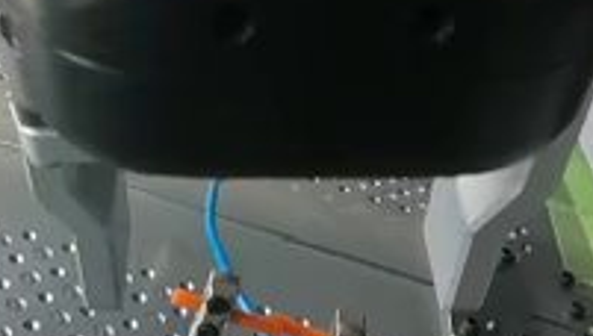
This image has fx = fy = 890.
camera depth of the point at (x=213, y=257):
45.5 cm
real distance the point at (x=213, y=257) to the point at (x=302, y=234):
6.5 cm
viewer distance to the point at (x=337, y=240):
50.8 cm
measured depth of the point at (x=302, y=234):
50.0 cm
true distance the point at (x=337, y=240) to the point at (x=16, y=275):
18.9 cm
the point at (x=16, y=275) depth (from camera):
39.2 cm
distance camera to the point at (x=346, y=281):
47.8 cm
